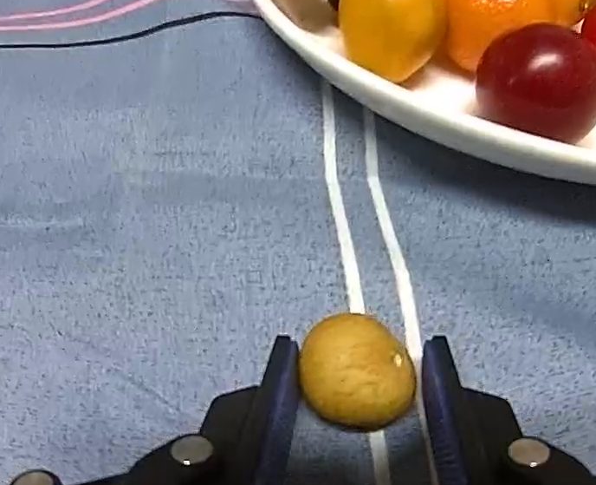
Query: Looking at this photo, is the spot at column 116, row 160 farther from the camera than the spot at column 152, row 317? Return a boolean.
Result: True
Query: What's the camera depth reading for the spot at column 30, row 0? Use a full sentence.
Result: The distance between the camera and the spot at column 30, row 0 comes out to 9.4in.
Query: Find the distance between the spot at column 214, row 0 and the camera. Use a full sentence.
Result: Along the camera's viewing axis, the spot at column 214, row 0 is 8.2in out.
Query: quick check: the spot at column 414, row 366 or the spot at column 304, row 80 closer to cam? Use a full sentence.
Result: Of the spot at column 414, row 366 and the spot at column 304, row 80, the camera is closer to the spot at column 414, row 366.
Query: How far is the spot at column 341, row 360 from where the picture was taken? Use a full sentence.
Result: The estimated depth of the spot at column 341, row 360 from the camera is 4.5in.
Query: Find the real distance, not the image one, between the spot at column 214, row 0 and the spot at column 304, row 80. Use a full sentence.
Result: A straight line from the spot at column 214, row 0 to the spot at column 304, row 80 would be 2.5in long.
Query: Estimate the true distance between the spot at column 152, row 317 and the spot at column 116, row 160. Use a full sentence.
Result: Going straight from the spot at column 152, row 317 to the spot at column 116, row 160 covers 2.4in.
